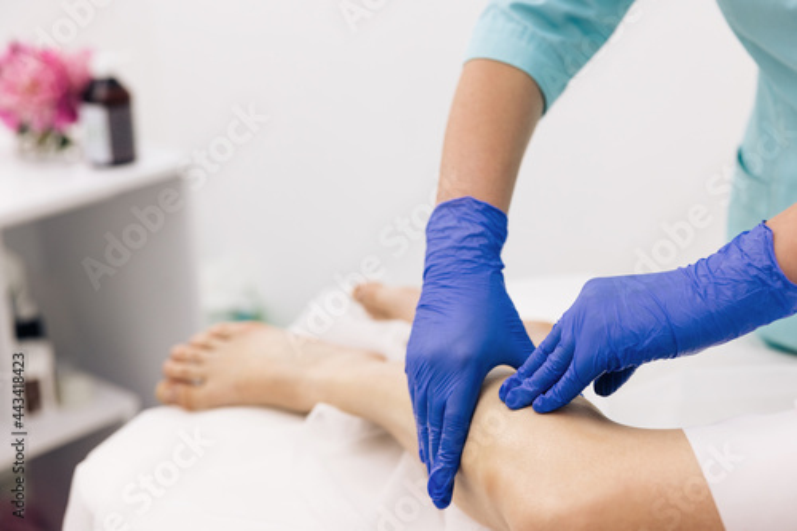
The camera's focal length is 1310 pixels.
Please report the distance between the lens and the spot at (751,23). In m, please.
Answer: 1.04
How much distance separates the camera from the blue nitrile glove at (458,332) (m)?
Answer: 1.00
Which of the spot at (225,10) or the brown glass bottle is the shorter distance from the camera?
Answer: brown glass bottle
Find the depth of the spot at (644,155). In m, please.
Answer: 1.42
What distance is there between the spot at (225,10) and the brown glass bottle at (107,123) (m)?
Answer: 0.32
